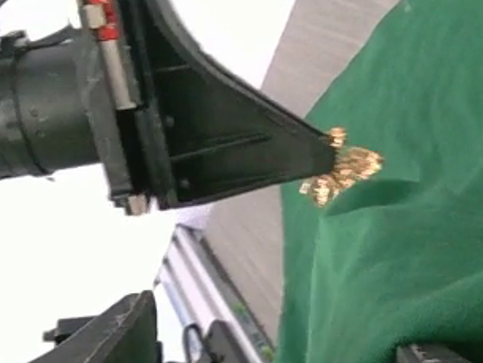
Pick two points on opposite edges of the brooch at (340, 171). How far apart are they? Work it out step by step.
Physical size: about 3.5 cm
Opposite edges: (317, 204), (358, 146)
Apparent size = sqrt((358 - 317)^2 + (204 - 146)^2) = 71 px
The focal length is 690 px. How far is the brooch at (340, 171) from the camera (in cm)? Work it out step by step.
Depth = focal length * physical size / apparent size = 690 * 3.5 / 71 = 34.0 cm
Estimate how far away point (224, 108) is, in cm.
31.0
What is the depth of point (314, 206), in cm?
51.7
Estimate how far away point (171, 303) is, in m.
0.758
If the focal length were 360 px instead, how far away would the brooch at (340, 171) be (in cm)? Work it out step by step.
Depth = focal length * physical size / apparent size = 360 * 3.5 / 71 = 17.7 cm
